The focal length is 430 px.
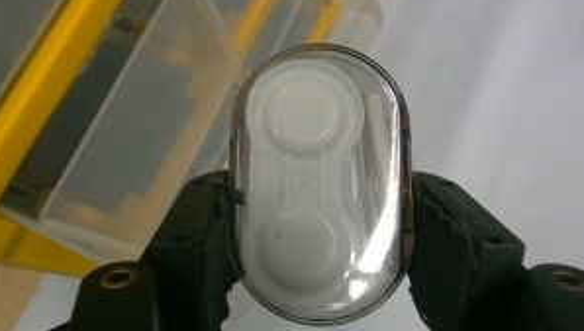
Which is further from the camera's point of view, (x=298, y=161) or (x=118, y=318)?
(x=298, y=161)

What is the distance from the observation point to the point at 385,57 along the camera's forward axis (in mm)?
360

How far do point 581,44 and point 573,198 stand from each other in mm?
124

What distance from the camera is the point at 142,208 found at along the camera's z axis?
0.200 metres

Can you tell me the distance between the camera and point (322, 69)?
8.4 cm

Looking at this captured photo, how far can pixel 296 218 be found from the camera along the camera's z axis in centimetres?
7.9

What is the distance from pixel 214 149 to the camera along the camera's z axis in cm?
24.9

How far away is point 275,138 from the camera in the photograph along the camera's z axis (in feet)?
0.267

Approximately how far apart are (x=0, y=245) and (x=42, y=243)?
17 millimetres

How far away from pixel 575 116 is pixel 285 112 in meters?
0.313

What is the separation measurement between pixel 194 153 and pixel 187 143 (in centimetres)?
1.3

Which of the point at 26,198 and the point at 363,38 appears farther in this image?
the point at 363,38

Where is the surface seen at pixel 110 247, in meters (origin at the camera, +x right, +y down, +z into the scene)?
(-0.080, 0.036, 0.183)

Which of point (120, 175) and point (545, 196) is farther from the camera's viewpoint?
point (545, 196)

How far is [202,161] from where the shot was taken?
242mm

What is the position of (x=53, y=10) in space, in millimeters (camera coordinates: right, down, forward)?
(-81, -52, 145)

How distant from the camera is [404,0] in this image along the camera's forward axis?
376 mm

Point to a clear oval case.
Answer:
(320, 183)
